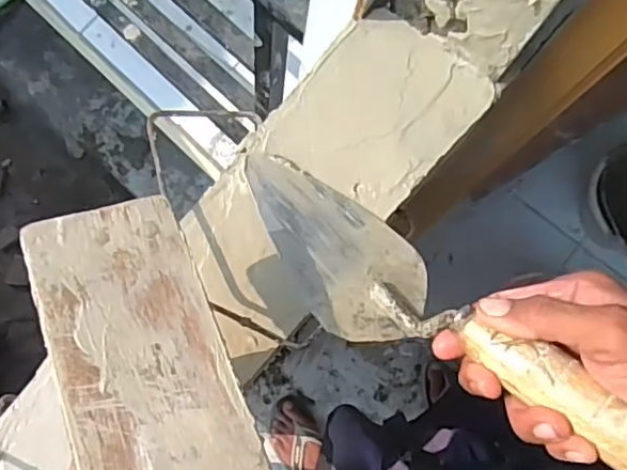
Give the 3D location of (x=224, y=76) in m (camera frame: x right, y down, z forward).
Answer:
(-0.184, -0.315, 1.245)

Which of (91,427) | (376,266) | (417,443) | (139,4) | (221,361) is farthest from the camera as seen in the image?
(139,4)

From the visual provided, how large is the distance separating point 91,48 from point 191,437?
5.464 ft

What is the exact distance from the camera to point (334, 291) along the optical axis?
1.321 ft

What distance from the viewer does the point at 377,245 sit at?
43.2cm

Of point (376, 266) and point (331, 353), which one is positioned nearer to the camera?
point (376, 266)

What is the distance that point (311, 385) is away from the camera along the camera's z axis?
1419 mm

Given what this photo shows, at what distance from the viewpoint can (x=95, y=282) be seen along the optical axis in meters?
0.305

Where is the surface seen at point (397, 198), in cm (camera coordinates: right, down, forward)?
(5.7, -2.5, 45.4)

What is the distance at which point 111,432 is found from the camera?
0.898 feet

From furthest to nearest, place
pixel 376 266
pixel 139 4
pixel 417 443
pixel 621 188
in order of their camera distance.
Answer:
pixel 621 188 → pixel 139 4 → pixel 417 443 → pixel 376 266

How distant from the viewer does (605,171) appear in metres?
1.420

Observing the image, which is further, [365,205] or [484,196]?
[484,196]

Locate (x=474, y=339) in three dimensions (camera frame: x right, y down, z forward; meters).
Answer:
(0.086, 0.058, 0.350)

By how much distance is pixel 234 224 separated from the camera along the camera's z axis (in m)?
0.436

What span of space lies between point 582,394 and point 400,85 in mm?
248

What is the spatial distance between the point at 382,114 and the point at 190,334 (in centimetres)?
23.7

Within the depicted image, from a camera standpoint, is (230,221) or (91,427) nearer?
(91,427)

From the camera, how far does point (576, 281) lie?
1.155 feet

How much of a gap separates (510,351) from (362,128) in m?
0.198

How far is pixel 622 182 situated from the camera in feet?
4.679

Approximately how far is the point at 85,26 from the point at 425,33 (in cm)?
142.4

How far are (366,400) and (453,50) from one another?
1077mm
